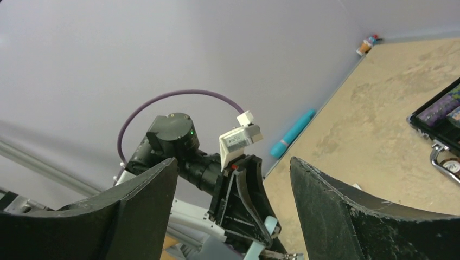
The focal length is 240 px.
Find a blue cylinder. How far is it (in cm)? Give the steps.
Position in the image: (278, 150)
Opposite edges: (273, 156), (311, 109)
Apparent size = sqrt((311 - 273)^2 + (156 - 109)^2) = 60 px
Real size: about 23.2 cm
Distance = focal length * real size / apparent size = 240 * 23.2 / 60 = 92.8 cm
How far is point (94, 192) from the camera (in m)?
0.767
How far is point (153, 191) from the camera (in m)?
0.104
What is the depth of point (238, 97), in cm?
82.8
